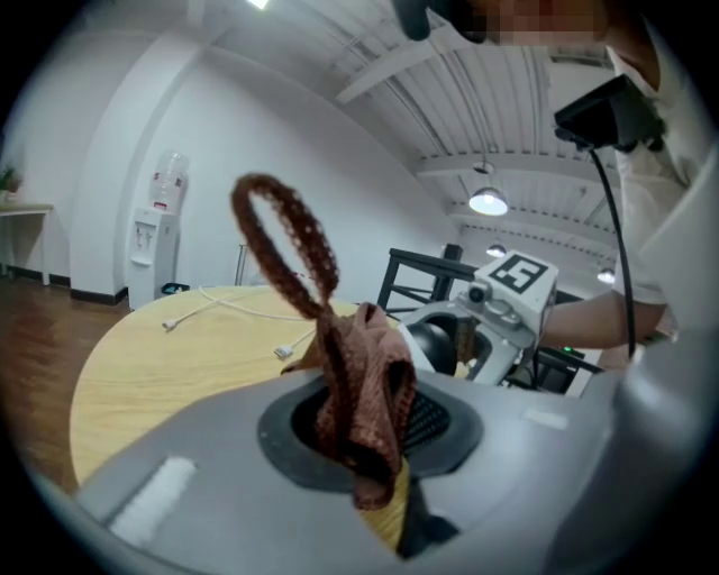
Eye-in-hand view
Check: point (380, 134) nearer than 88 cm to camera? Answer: No
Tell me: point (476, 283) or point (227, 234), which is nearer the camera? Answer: Of the two, point (476, 283) and point (227, 234), the one nearest the camera is point (476, 283).
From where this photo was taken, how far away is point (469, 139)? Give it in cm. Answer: The depth at point (469, 139) is 173 cm.
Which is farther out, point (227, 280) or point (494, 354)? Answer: Ranking point (227, 280) and point (494, 354) by depth, the farther comes out as point (227, 280).
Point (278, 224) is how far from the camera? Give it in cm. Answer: The depth at point (278, 224) is 160 cm.
